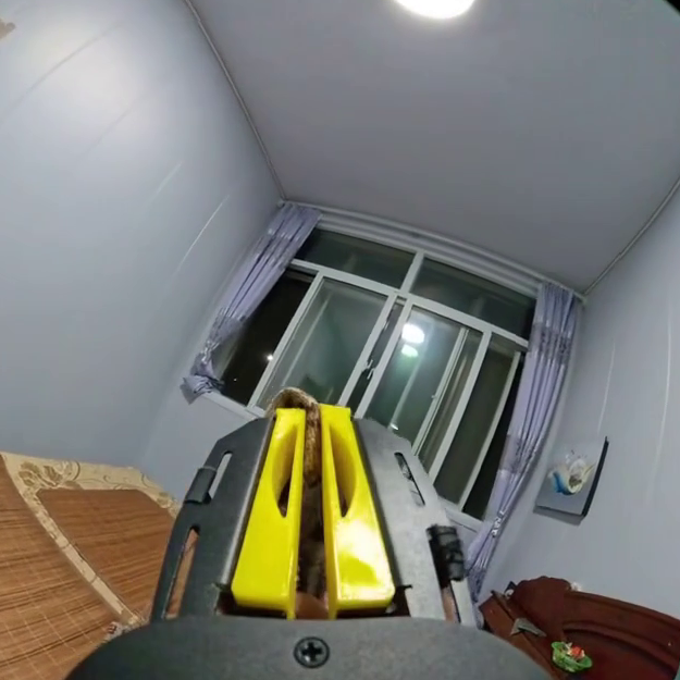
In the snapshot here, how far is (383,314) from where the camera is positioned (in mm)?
2961

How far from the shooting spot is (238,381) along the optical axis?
287.8 cm

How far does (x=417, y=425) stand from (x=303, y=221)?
2474 mm

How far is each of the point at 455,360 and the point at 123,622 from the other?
2.894m

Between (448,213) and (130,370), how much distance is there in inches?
123.87

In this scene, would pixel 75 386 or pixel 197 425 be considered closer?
pixel 75 386

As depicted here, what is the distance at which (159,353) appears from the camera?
8.292 feet

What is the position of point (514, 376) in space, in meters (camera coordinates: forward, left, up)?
(2.604, -1.621, -0.271)

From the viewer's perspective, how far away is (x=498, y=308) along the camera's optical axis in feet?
9.355

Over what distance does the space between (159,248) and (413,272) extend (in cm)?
234.4

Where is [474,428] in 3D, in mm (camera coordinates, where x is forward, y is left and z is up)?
(2478, -1200, -720)

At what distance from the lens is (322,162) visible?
277.8 cm

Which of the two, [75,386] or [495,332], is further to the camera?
[495,332]

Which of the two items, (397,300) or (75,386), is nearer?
(75,386)

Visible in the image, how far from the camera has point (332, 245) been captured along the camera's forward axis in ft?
11.112

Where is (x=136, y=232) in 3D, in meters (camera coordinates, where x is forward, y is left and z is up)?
(1.964, 1.479, 0.891)

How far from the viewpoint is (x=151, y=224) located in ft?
6.787

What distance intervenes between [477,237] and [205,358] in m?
2.870

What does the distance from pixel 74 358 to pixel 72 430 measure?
598mm

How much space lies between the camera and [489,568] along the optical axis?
6.009ft

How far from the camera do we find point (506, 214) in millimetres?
2361
